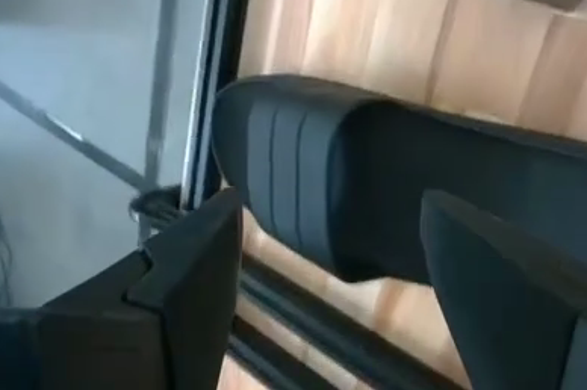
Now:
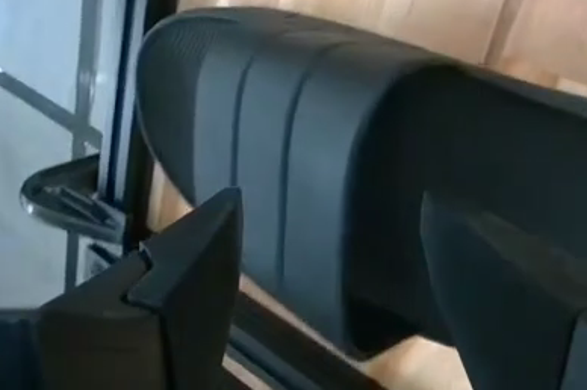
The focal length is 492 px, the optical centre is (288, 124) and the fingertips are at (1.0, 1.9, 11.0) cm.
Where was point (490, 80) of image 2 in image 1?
[417, 110]
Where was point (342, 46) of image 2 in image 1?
[330, 94]
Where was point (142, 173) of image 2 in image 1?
[213, 189]
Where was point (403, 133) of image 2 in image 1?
[369, 145]
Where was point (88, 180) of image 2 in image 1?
[177, 200]
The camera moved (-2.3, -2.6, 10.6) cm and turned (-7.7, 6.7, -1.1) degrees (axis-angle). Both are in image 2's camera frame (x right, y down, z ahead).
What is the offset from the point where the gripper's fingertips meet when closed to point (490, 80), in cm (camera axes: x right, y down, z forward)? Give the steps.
In image 1: (417, 110)
Lens distortion: small
With the camera's turn undone = (417, 110) rotated by (7.7, -6.7, 1.1) degrees = (359, 46)
Parallax in x = 359 - 490 = -131 px
Pixels from centre = 359 - 288 = 71 px
Depth = (focal length * move right - pixels from centre * move ahead) / parallax = (492 * (-2.3) - 71 * 10.6) / (-131) = (-1131.6 - 752.6) / (-131) = -1884.2 / (-131) = 14.4 cm
Right of the camera = (x - centre x) * depth / focal length = (490 - 288) * 14.4 / 492 = 5.9 cm
Down from the camera = (y - centre y) * depth / focal length = (80 - 124) * 14.4 / 492 = -1.3 cm
Offset = (right, down, depth) - fingertips = (5.9, -1.3, 14.4) - (1.0, 1.9, 11.0) = (4.9, -3.2, 3.4) cm
Would closing now pinch that exact spot? no
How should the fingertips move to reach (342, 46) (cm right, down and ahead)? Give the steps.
In image 1: (330, 94)
Lens distortion: small
With the camera's turn undone = (330, 94) rotated by (7.7, -6.7, 1.1) degrees = (274, 27)
Parallax in x = 274 - 342 = -68 px
Pixels from centre = 274 - 288 = -14 px
Depth = (focal length * move right - pixels from centre * move ahead) / parallax = (492 * (-2.3) - (-14) * 10.6) / (-68) = (-1131.6 - (-148.4)) / (-68) = -983.2 / (-68) = 14.5 cm
Right of the camera = (x - centre x) * depth / focal length = (342 - 288) * 14.5 / 492 = 1.6 cm
Down from the camera = (y - centre y) * depth / focal length = (46 - 124) * 14.5 / 492 = -2.3 cm
Offset = (right, down, depth) - fingertips = (1.6, -2.3, 14.5) - (1.0, 1.9, 11.0) = (0.6, -4.2, 3.5) cm
Would closing now pinch that exact spot? no
